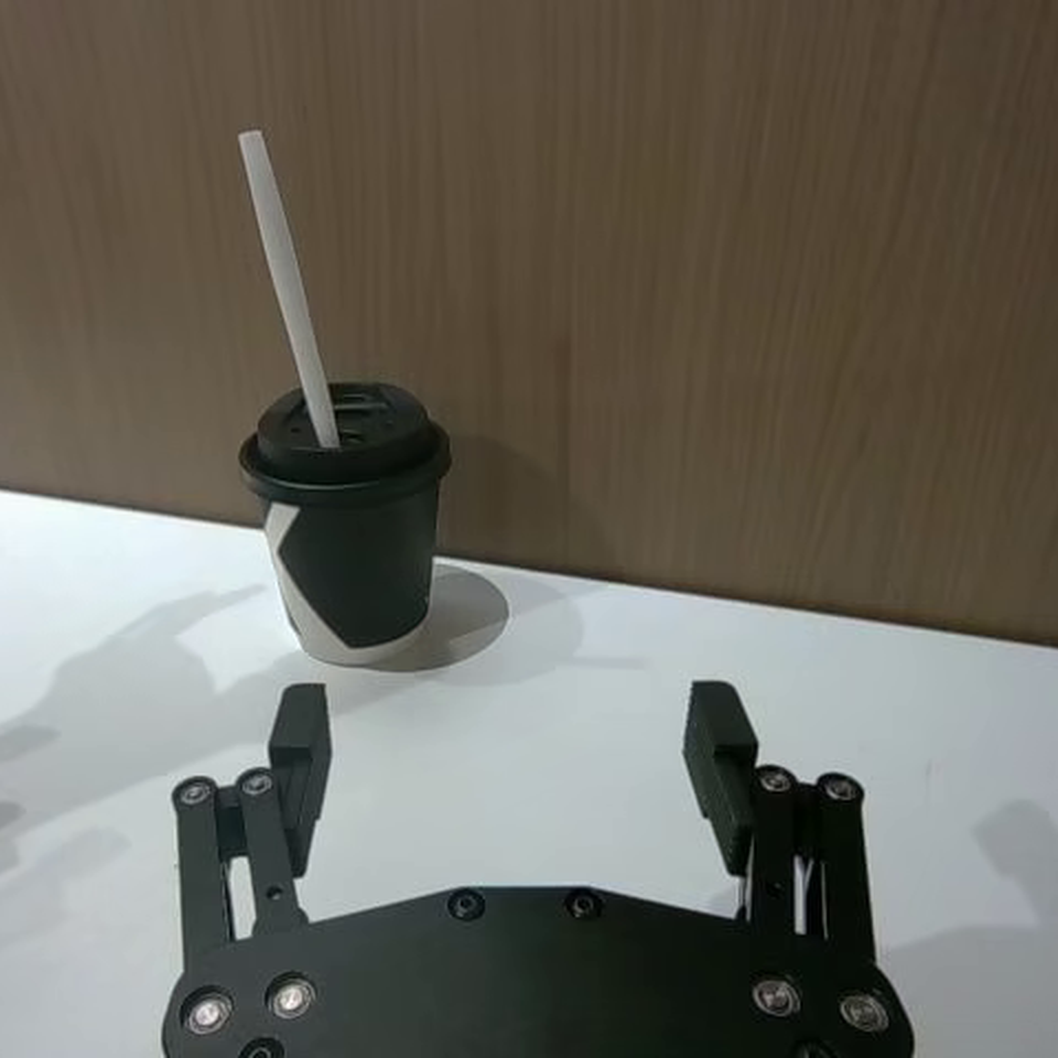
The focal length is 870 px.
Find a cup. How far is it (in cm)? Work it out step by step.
Location: (353, 508)
Edge pixels: (270, 547), (438, 493)
Apparent size = √((438 - 270)² + (547 - 493)²) = 176 px
True size ≈ 7.4 cm
Distance = focal length · true size / apparent size = 870 · 7.4 / 176 = 36.6 cm
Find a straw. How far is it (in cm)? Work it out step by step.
Location: (276, 232)
Edge pixels: (249, 130), (328, 447)
Apparent size = √((328 - 249)² + (447 - 130)²) = 327 px
True size ≈ 11.5 cm
Distance = focal length · true size / apparent size = 870 · 11.5 / 327 = 30.6 cm
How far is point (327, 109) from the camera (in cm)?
38.6
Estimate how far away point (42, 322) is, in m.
0.493
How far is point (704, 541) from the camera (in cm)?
42.6
